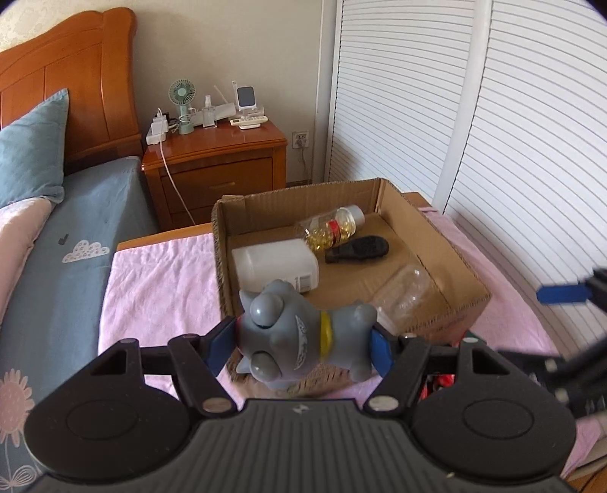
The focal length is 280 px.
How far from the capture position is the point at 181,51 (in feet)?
2.707

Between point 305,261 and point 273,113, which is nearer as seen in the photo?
point 305,261

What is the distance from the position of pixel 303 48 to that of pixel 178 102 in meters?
0.594

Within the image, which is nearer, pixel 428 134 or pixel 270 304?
pixel 270 304

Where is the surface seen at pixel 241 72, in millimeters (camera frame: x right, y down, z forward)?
(-242, -763, 986)

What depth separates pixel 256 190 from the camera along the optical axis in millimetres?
968

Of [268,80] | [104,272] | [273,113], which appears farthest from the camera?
[273,113]

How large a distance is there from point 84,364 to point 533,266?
2.764 ft

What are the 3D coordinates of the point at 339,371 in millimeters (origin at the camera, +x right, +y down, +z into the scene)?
(32, 93, 211)

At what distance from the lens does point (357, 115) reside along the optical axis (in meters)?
1.022

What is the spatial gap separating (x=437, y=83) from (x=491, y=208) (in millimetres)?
363

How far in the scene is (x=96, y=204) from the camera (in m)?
0.618

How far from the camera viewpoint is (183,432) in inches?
1.91

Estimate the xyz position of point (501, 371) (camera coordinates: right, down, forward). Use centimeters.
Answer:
(6.3, 3.6, 6.6)

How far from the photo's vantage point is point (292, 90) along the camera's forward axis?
1.122 meters

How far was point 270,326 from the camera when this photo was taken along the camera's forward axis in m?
0.123

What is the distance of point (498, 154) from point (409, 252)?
0.365 metres

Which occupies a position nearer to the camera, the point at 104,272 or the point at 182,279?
the point at 182,279

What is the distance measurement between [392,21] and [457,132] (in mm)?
458

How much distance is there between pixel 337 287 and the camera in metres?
0.319

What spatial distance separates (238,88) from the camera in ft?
2.819

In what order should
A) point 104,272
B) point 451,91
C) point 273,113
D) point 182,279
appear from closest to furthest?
point 182,279 → point 104,272 → point 451,91 → point 273,113

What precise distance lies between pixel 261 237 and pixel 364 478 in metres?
0.364
